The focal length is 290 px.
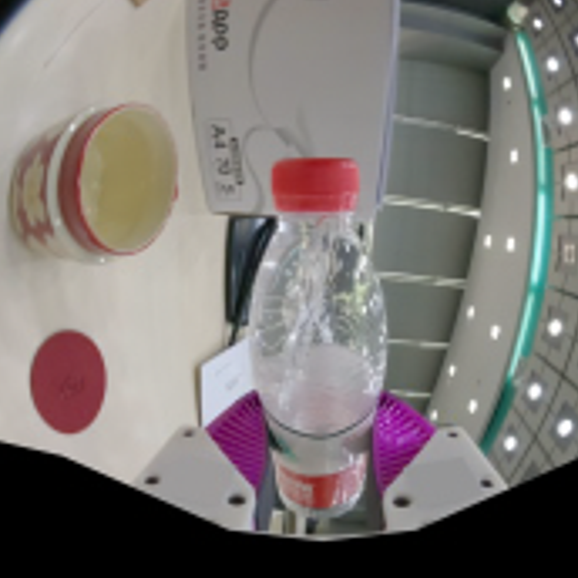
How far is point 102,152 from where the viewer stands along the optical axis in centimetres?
9.9

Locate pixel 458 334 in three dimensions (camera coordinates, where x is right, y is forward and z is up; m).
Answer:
(3.110, 4.756, -0.886)

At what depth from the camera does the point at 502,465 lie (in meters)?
2.18

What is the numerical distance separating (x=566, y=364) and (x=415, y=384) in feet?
14.12

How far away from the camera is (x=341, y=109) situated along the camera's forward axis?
0.24 metres

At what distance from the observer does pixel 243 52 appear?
0.723ft

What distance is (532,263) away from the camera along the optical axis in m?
2.49

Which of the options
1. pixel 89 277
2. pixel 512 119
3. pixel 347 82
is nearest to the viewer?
pixel 89 277

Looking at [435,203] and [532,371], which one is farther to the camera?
[435,203]

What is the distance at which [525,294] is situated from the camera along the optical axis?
257.3 centimetres

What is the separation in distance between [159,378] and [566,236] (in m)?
3.21

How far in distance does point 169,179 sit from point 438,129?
5.16 meters

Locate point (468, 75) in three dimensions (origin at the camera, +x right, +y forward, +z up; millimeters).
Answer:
(2964, 3268, 3674)

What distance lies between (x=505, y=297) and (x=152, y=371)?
413.9cm

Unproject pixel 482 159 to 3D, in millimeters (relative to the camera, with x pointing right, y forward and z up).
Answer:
(3243, 3844, 2205)

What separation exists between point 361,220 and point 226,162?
0.17 meters

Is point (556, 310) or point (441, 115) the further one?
point (441, 115)

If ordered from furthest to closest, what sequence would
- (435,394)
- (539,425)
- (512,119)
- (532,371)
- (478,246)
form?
(435,394) > (478,246) > (512,119) > (532,371) > (539,425)

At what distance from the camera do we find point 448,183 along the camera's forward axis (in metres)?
4.17

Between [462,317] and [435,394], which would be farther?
[435,394]

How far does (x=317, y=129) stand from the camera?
0.27 meters

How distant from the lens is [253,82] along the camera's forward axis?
0.24 metres

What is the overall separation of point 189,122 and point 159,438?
14.89 inches
